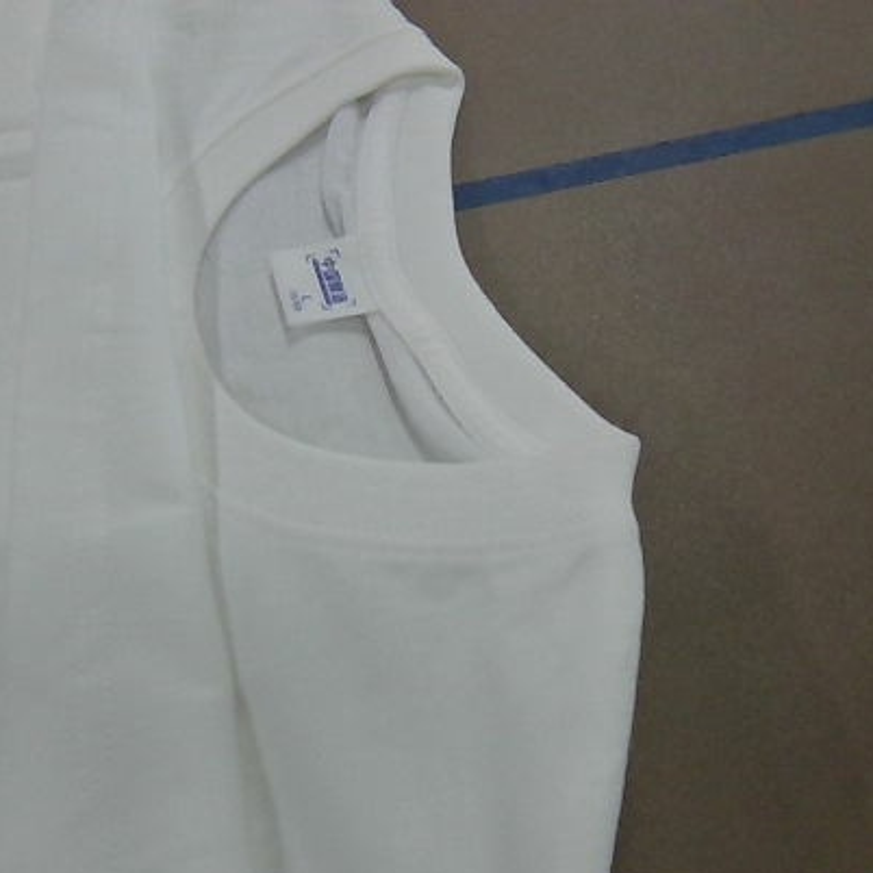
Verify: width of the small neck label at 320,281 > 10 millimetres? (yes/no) Yes
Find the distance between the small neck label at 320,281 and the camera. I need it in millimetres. 281 millimetres
